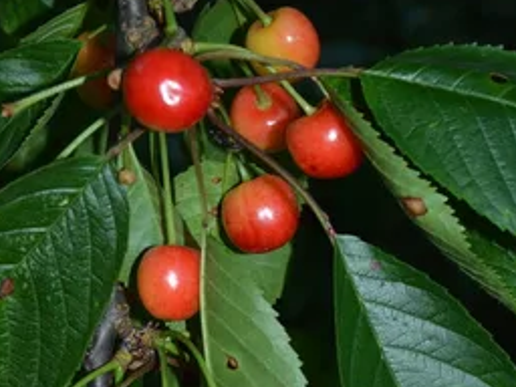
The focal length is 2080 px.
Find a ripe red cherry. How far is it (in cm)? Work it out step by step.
Position in the image: (166, 89)
Edge pixels: (123, 75), (210, 105)
Span in pixels = √((210 − 123)² + (105 − 75)²) = 92 px
Physical span ≈ 1.9 cm
Distance = focal length × physical span / span in pixels = 2080 × 1.9 / 92 = 43.0 cm
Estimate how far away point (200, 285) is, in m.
0.479
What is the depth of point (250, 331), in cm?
48.3
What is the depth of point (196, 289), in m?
0.477
